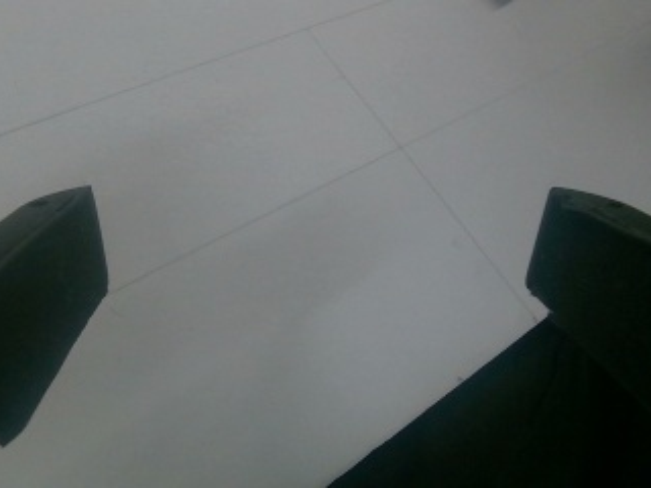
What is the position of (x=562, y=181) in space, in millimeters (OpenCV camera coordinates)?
(129, -34, 251)

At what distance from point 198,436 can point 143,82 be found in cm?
17.0

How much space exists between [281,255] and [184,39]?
13.5 cm

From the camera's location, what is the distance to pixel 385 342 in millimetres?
192

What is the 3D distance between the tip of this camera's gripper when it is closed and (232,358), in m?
0.090

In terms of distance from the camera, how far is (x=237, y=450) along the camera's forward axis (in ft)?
0.531

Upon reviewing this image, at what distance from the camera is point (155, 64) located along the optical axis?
0.223 m

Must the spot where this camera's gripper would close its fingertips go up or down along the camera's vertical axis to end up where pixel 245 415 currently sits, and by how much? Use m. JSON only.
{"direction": "down", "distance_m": 0.071}

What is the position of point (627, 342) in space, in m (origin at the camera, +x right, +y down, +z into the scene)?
(0.047, 0.015, 0.073)

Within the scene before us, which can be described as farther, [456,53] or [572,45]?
[572,45]

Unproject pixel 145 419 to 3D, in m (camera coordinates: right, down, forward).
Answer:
(-0.067, 0.065, 0.158)

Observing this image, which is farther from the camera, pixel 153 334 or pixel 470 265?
pixel 470 265

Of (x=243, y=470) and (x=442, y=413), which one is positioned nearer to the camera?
(x=243, y=470)

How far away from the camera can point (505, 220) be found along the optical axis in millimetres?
233

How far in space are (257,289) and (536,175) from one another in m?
0.166

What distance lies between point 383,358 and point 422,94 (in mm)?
151

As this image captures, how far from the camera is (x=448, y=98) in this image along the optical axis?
10.14 inches

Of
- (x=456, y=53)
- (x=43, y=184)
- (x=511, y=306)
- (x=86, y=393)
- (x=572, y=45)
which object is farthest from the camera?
(x=572, y=45)

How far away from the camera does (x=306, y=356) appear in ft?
0.597

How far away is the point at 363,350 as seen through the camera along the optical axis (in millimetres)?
189

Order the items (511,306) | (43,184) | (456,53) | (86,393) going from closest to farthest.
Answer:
(86,393), (43,184), (511,306), (456,53)

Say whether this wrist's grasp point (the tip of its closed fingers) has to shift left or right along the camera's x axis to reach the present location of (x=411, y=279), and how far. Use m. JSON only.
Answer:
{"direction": "right", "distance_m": 0.044}

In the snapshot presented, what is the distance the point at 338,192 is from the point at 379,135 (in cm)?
4.4

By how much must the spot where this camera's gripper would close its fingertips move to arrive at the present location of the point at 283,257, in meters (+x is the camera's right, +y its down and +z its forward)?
(-0.015, 0.010, 0.089)

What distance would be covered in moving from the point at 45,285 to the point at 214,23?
8.61 inches

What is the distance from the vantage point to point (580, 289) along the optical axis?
0.266 feet

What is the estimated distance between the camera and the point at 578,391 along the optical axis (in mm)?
204
